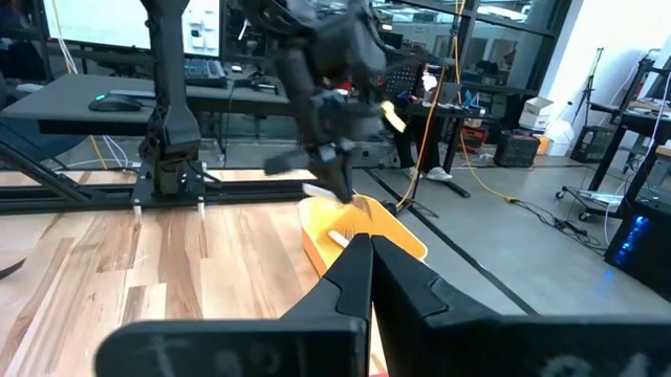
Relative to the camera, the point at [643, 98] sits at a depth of 286cm.
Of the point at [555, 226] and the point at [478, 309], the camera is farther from the point at [555, 226].
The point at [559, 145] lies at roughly 506cm from the camera.
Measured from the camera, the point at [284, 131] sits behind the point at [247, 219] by 323cm.
